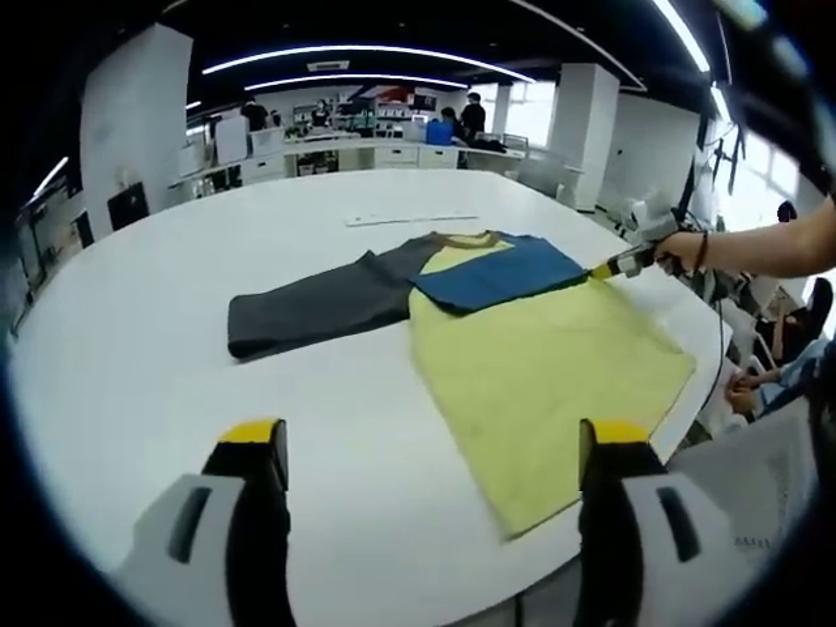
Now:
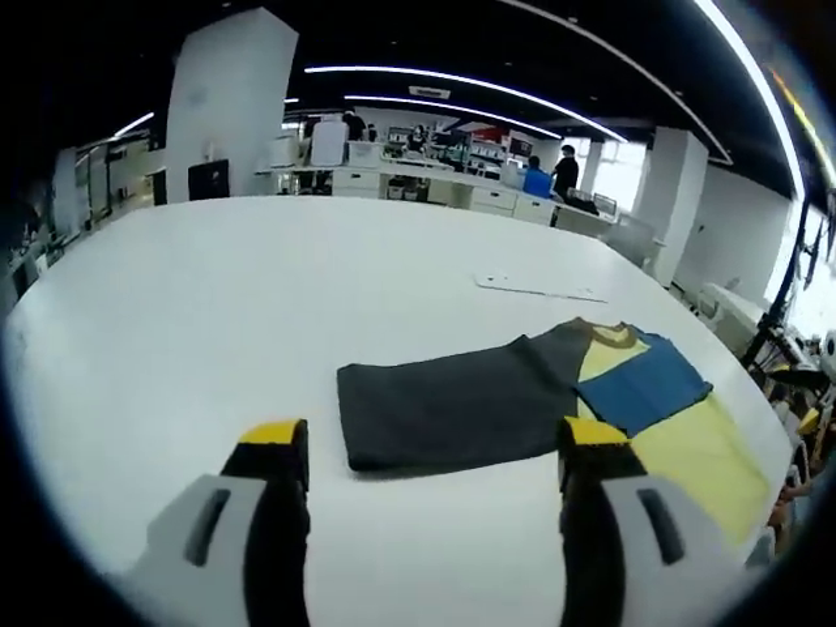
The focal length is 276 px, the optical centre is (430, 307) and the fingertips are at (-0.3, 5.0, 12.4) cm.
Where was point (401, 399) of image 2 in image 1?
[270, 309]
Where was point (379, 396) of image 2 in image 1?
[256, 311]
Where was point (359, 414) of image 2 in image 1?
[240, 324]
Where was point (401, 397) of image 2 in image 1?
[270, 308]
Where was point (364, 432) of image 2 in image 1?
[242, 333]
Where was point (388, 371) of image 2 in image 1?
[264, 295]
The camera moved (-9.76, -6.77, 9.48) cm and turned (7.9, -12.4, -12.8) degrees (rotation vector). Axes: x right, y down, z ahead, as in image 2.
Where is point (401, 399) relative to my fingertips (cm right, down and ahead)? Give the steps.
In image 1: (270, 309)
Lens distortion: too large to triangulate
Depth ≈ 22.2 cm
Right of the camera ≈ -2.4 cm
Down from the camera ≈ 7.7 cm
Offset = (right, down, depth) - fingertips = (-2.4, 7.7, 22.2) - (-0.3, 5.0, 12.4) = (-2.1, 2.7, 9.8) cm
Would the fingertips close on that exact spot? no
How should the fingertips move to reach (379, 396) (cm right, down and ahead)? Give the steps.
In image 1: (256, 311)
Lens distortion: too large to triangulate
Depth ≈ 22.0 cm
Right of the camera ≈ -4.3 cm
Down from the camera ≈ 7.5 cm
Offset = (right, down, depth) - fingertips = (-4.3, 7.5, 22.0) - (-0.3, 5.0, 12.4) = (-4.0, 2.5, 9.6) cm
Would the fingertips close on that exact spot? no
